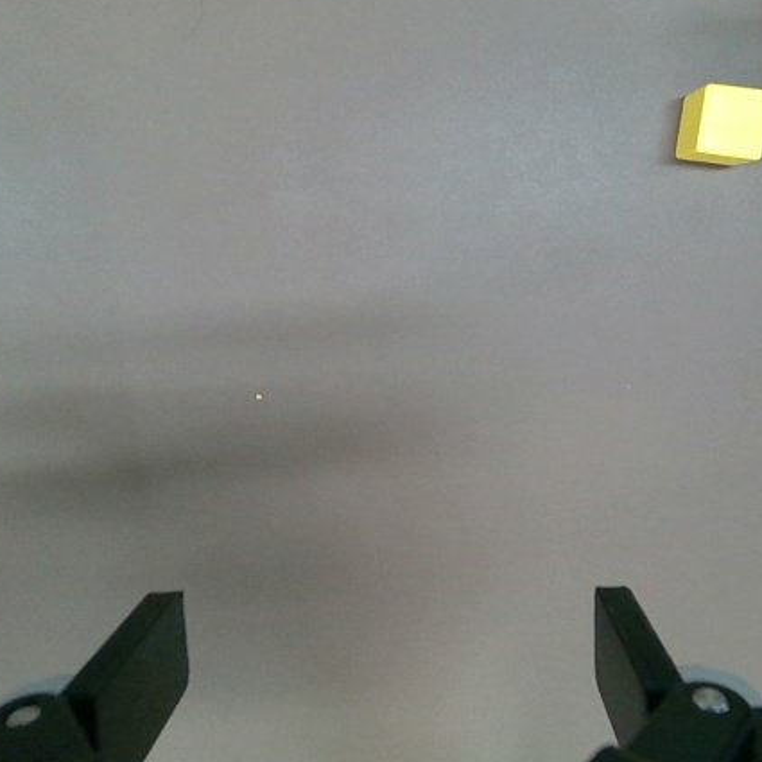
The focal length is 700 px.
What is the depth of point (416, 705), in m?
0.645
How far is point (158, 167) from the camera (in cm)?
56.1
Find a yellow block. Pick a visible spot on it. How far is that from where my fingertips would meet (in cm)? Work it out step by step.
Where the fingertips would meet: at (390, 601), depth: about 16.4 cm
Yellow block: at (725, 122), depth: about 50.4 cm
Ahead = object depth - fingertip depth = 50.4 - 16.4 = 34.0 cm
Right of the fingertips: about 22.2 cm
Down from the fingertips: about -22.5 cm
Total distance = sqrt(ahead^2 + right^2 + down^2) = sqrt(34.0^2 + 22.2^2 + (-22.5)^2) = 46.4 cm
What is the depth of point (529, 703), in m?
0.643
